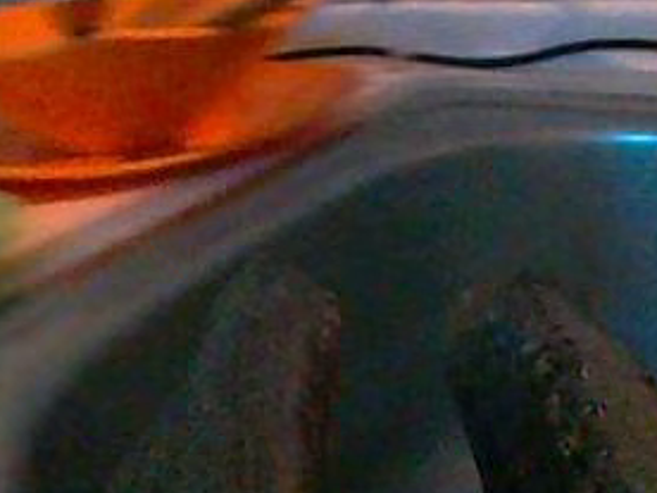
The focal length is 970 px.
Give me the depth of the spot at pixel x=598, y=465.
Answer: 68 millimeters.
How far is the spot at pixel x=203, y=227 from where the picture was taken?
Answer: 347 millimeters.
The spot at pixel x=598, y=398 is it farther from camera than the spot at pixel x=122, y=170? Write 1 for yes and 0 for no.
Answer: 0
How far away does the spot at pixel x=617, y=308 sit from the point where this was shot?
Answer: 436 millimeters.
